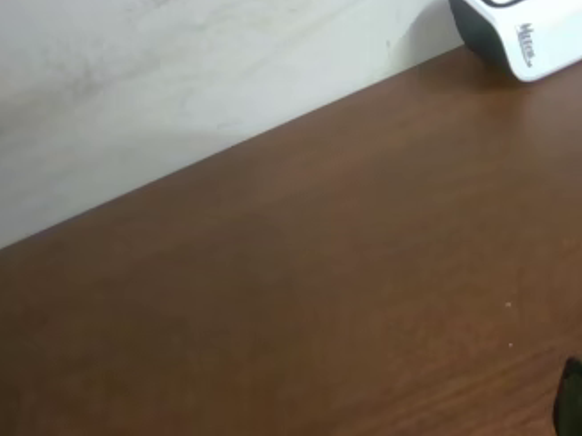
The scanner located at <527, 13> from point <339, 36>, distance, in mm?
They're about 193 mm apart.

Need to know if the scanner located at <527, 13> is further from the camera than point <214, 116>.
Nope.

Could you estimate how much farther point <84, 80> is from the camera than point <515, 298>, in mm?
By about 260 mm.

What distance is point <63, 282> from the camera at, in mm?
It's roughly 543 mm from the lens.

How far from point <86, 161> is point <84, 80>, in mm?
My estimate is 91 mm.

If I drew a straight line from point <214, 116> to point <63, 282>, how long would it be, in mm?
Best guess: 229 mm.

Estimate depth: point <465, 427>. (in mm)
Depth: 274 mm.

